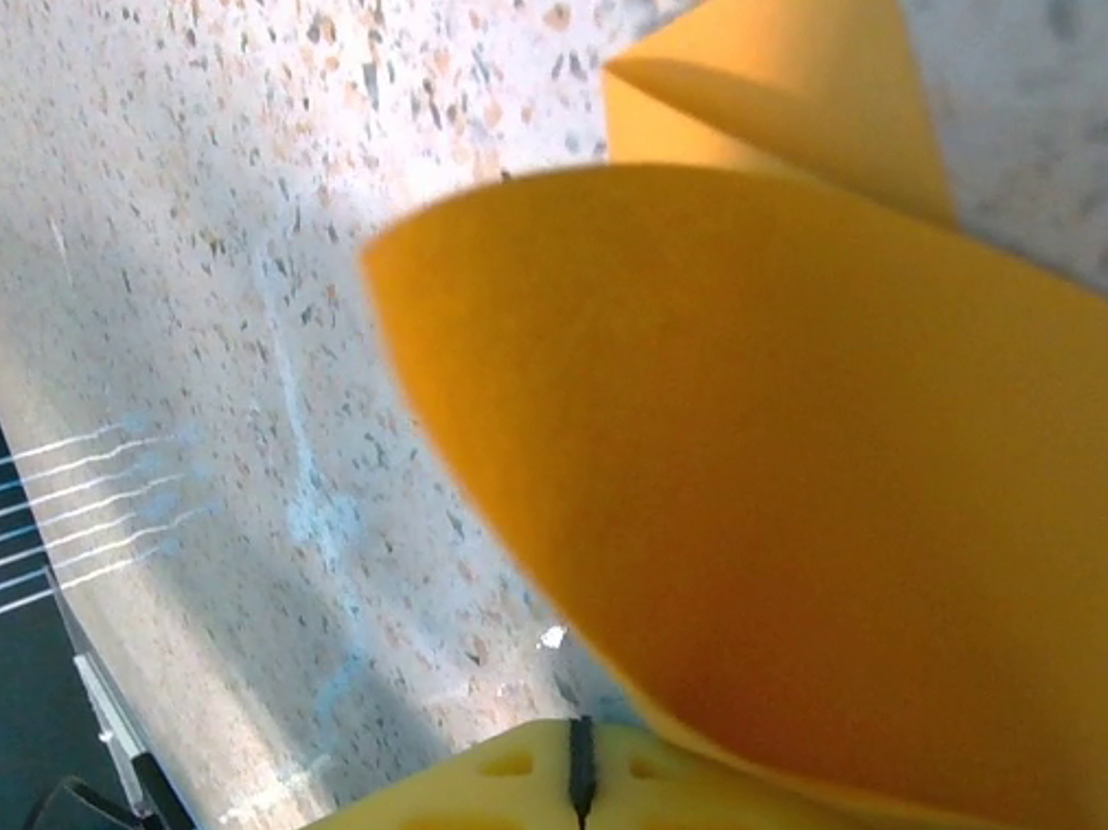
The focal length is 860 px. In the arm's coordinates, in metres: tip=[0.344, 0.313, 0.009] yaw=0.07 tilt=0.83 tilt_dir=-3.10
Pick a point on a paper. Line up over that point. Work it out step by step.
Paper: at (905, 515)
Going straight down, the gripper lands at: (606, 751)
Offset right in the image ≈ 0.030 m
Offset up in the image ≈ 0.043 m
Image right, in the arm's axes = (cos(yaw), sin(yaw)) = (cos(0.07), sin(0.07)) = (0.998, 0.070)
Image up, in the arm's axes = (-sin(yaw), cos(yaw)) = (-0.070, 0.998)
Move = offset right · image right + offset up · image up = 0.030 · (0.998, 0.070) + 0.043 · (-0.070, 0.998) = (0.027, 0.045) m
New position = tip + move = (0.344, 0.313) + (0.027, 0.045) = (0.371, 0.358) m
Length of the move = √(0.027² + 0.045²) = 0.052 m
Lined up to begin with (within 0.02 m)? 0.052 ≥ 0.02, so no
